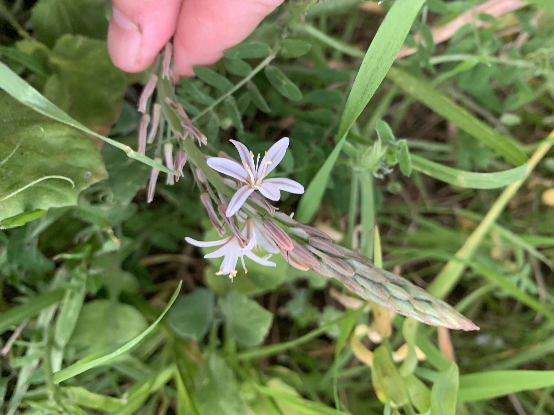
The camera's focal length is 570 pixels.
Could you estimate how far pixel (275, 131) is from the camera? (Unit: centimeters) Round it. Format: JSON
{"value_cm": 24}
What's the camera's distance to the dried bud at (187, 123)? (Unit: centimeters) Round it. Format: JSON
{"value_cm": 15}
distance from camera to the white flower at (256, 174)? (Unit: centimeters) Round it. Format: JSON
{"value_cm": 14}
